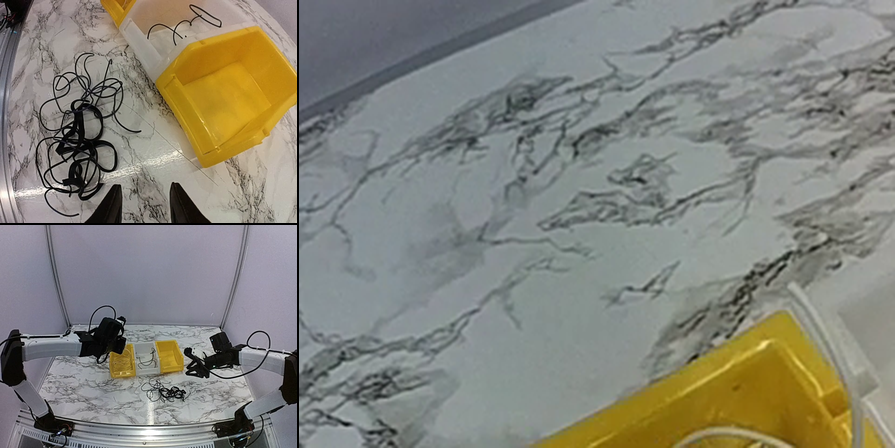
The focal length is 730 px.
farthest of the point at (627, 295) and the point at (386, 82): The point at (386, 82).
the point at (891, 60) distance from lens: 14.0in.
the point at (859, 311) depth from viewpoint: 8.4in.
the point at (715, 401) depth value: 8.5in.
Euclidean distance the point at (629, 23) to the point at (627, 295): 7.3in.
range to the point at (629, 23): 16.7in.
the point at (496, 330) camera range: 13.0in.
